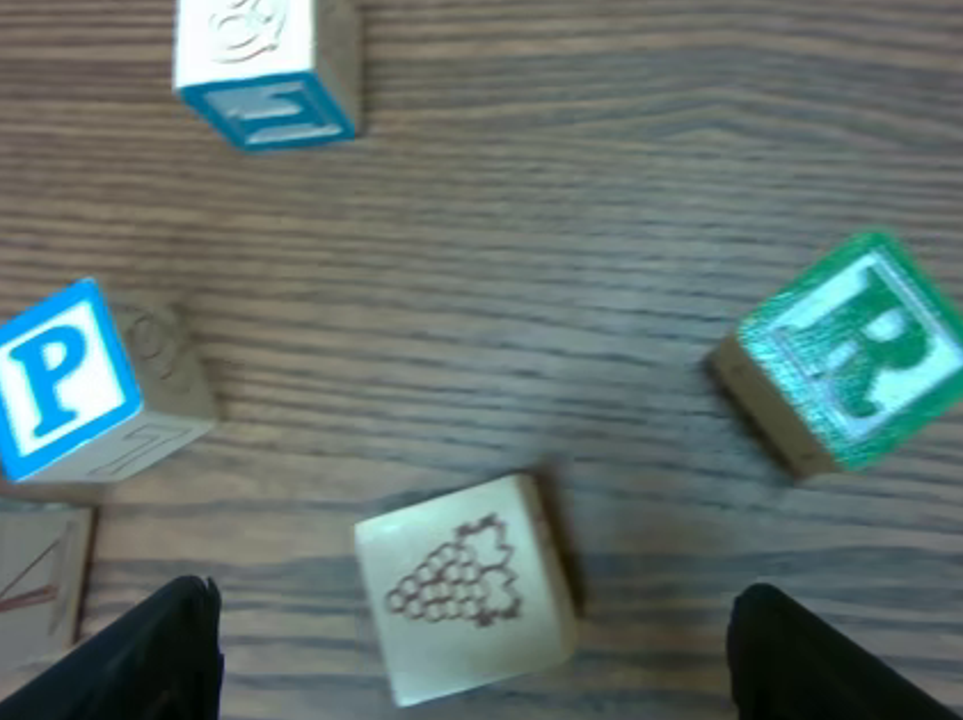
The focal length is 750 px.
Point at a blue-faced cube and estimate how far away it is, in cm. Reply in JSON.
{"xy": [268, 62], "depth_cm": 14.1}
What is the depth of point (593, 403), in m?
0.15
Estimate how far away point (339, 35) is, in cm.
15.7
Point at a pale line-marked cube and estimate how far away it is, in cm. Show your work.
Pixel: (458, 554)
Opposite edges: (440, 500), (492, 683)
Size in pixels = sqrt((492 - 440)^2 + (683 - 500)^2) = 190 px
Physical size ≈ 2.9 cm
Distance from the camera = focal length * physical size / size in pixels = 750 * 2.9 / 190 = 11.4 cm
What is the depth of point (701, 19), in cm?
16.1
